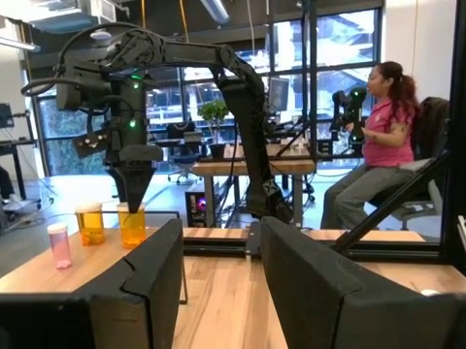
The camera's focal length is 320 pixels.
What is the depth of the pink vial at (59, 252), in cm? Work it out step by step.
True size ≈ 6.5 cm
Endpoints: (56, 224), (62, 268)
Apparent size = √((62 - 56)² + (268 - 224)²) = 44 px
Distance = focal length · true size / apparent size = 320 · 6.5 / 44 = 47.3 cm
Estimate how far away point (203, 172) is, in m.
2.03
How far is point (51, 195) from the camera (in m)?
4.56
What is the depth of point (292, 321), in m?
0.08
